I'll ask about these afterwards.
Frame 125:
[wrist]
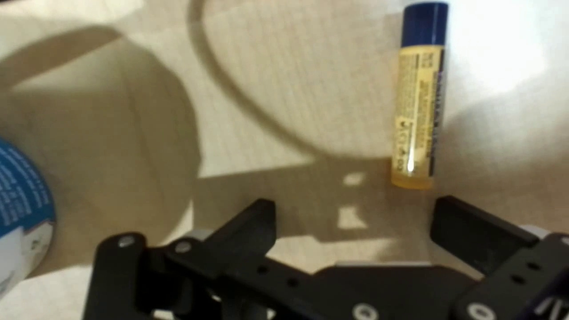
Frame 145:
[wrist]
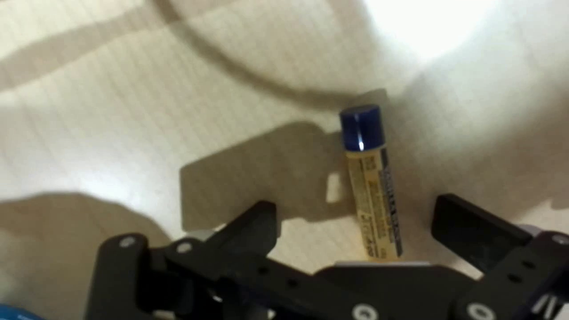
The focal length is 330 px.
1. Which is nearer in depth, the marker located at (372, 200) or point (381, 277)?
Point (381, 277)
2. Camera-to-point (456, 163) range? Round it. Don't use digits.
Six inches
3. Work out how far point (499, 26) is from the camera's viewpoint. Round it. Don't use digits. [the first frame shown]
Five inches
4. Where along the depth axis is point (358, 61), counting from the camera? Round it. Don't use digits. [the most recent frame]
Five inches
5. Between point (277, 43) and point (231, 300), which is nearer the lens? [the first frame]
Point (231, 300)
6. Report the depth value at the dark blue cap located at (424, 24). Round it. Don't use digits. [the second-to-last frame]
Four inches
